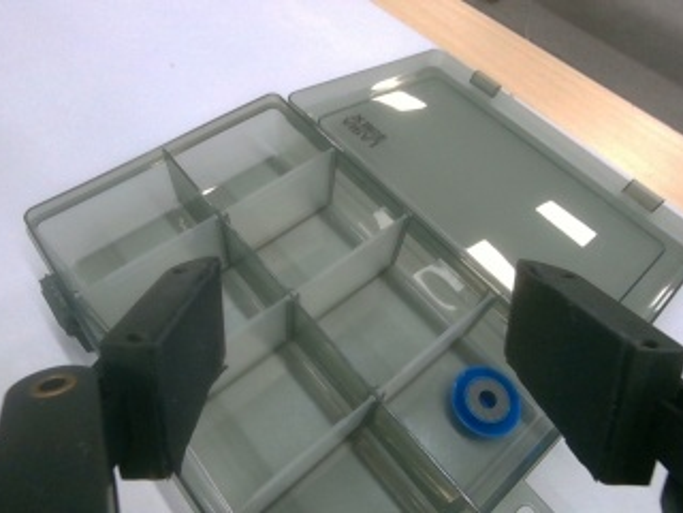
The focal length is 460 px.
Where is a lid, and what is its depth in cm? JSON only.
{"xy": [509, 187], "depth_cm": 26.0}
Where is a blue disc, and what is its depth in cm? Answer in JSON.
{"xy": [485, 405], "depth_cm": 19.5}
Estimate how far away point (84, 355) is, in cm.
19.8
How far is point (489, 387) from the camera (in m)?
0.194
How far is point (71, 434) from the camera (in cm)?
5.5
